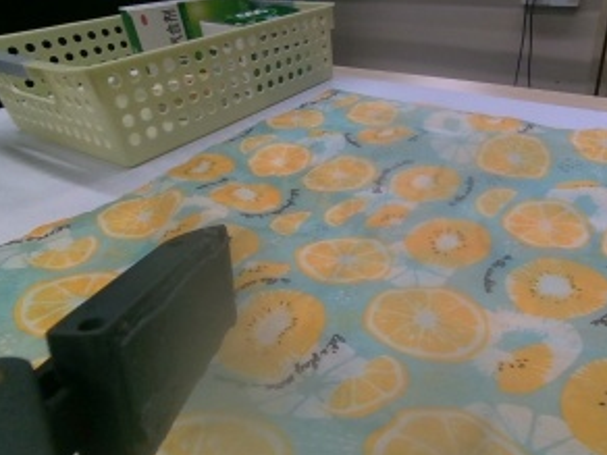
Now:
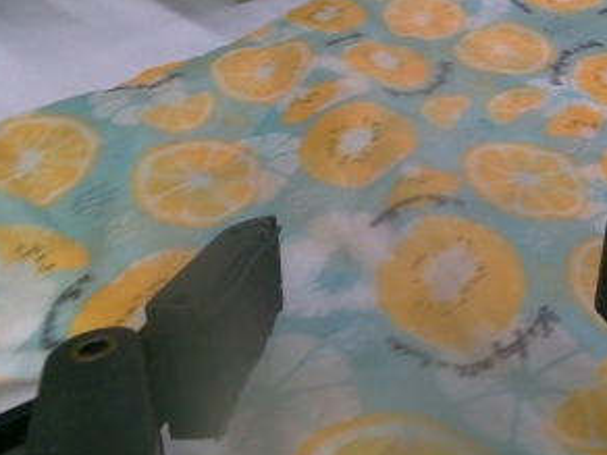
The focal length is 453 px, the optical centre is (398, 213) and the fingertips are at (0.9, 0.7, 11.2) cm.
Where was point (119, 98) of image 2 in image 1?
[9, 250]
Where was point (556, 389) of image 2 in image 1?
[333, 382]
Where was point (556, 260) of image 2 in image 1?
[356, 306]
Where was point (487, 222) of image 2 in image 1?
[306, 290]
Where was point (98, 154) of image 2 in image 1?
out of view
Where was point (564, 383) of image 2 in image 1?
[340, 377]
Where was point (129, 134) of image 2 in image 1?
[16, 275]
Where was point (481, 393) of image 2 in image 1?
[279, 395]
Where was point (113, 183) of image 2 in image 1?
out of view
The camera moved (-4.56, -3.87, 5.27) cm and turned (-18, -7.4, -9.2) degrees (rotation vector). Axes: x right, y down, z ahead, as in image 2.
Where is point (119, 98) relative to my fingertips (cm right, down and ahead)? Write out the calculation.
In image 1: (9, 250)
Lens distortion: small
With the camera's turn undone = (9, 250) rotated by (18, 7.4, 9.2) degrees = (97, 53)
Disparity in y = 53 - 98 = -45 px
Pixels from centre = 53 - 213 = -160 px
Depth = (focal length * move down - pixels from centre * move ahead) / disparity = (453 * (-3.87) - (-160) * 5.27) / (-45) = (-1753.11 - (-843.2)) / (-45) = -909.91 / (-45) = 20.2 cm
Right of the camera = (x - centre x) * depth / focal length = (119 - 398) * 20.2 / 453 = -12.4 cm
Down from the camera = (y - centre y) * depth / focal length = (98 - 213) * 20.2 / 453 = -5.1 cm
Offset = (right, down, depth) - fingertips = (-12.4, -5.1, 20.2) - (0.9, 0.7, 11.2) = (-13.3, -5.8, 9.0) cm
Is that point where the fingertips would close? no
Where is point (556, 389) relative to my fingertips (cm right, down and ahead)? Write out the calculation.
In image 1: (333, 382)
Lens distortion: small
With the camera's turn undone = (333, 382) rotated by (18, 7.4, 9.2) degrees = (381, 225)
Disparity in x = 381 - 556 = -175 px
Pixels from centre = 381 - 398 = -17 px
Depth = (focal length * move right - pixels from centre * move ahead) / disparity = (453 * (-4.56) - (-17) * 5.27) / (-175) = (-2065.68 - (-89.59)) / (-175) = -1976.09 / (-175) = 11.3 cm
Right of the camera = (x - centre x) * depth / focal length = (556 - 398) * 11.3 / 453 = 3.9 cm
Down from the camera = (y - centre y) * depth / focal length = (389 - 213) * 11.3 / 453 = 4.4 cm
Offset = (right, down, depth) - fingertips = (3.9, 4.4, 11.3) - (0.9, 0.7, 11.2) = (3.0, 3.7, 0.1) cm
Is that point where the fingertips would close? no
